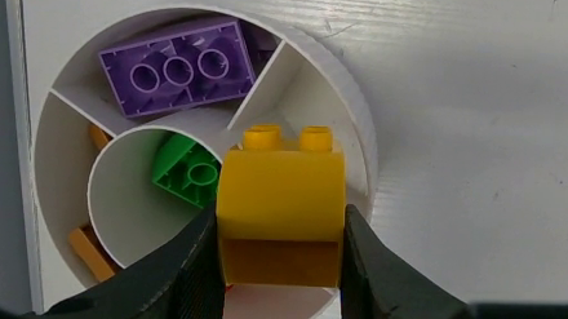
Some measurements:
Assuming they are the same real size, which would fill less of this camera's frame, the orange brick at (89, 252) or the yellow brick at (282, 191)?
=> the orange brick
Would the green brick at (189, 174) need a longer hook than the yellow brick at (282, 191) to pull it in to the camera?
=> yes
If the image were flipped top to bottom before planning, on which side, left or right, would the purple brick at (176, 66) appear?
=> left
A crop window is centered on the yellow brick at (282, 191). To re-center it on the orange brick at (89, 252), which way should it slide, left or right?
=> left
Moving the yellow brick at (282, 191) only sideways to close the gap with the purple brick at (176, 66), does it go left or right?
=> left
